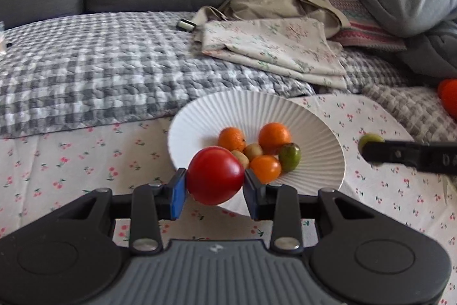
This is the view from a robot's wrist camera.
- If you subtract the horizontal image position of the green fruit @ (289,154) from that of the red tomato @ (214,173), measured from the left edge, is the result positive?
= no
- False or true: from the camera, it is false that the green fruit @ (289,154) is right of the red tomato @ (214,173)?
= false
